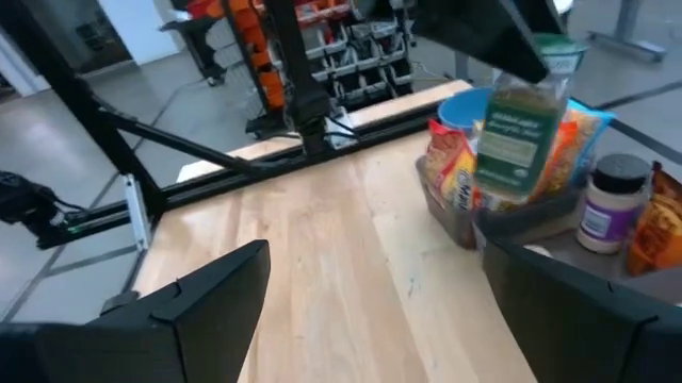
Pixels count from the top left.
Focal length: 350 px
- Which sits in front relative to the camera, the green label or the white bottle? Reply in plain English.
- It looks like the green label is nearer.
- wondering how long the white bottle is
Reply in plain English.
- Roughly 118 millimetres.
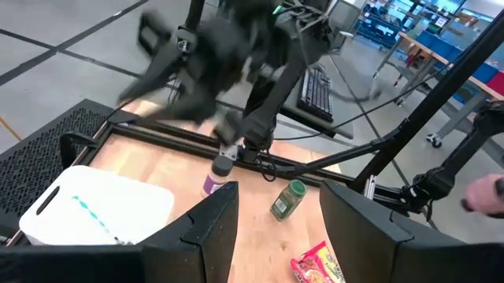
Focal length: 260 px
- Which sits in front relative to the camera, the white container or the green-lidded jar? Reply in plain English.
- It looks like the white container is nearer.
